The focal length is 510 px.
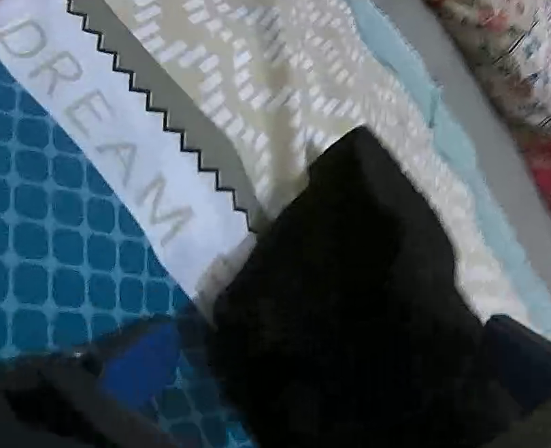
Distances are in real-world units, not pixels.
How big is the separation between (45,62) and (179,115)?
0.055 m

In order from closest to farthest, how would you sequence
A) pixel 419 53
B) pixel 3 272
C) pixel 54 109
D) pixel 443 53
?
1. pixel 3 272
2. pixel 54 109
3. pixel 419 53
4. pixel 443 53

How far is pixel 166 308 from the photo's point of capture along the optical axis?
5.83 inches

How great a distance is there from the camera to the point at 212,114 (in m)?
0.195

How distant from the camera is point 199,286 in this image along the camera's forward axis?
6.36 inches

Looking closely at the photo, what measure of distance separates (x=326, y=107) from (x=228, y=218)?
0.116m

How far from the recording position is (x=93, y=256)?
135 mm

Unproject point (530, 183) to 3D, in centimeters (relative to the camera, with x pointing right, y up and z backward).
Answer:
(37.9, 5.9, -68.7)

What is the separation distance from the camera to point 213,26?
0.217 meters

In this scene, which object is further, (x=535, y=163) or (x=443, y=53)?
(x=535, y=163)

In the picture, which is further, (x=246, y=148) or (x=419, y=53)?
(x=419, y=53)

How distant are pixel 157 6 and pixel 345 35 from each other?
0.197 meters

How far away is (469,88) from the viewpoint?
59.5 cm

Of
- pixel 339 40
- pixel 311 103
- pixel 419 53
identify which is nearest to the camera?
pixel 311 103

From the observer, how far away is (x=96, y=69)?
16.0 centimetres

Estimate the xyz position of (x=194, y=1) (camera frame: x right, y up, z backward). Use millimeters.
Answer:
(-39, 101, -214)

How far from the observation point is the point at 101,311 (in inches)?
5.14

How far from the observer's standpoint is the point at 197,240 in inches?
6.62

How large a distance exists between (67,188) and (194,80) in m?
0.080

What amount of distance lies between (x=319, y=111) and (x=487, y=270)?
24.7 cm

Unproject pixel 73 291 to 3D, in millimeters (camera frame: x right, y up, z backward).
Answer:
(-54, -18, -126)

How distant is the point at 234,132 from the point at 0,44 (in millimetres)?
98

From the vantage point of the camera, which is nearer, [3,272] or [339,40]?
[3,272]
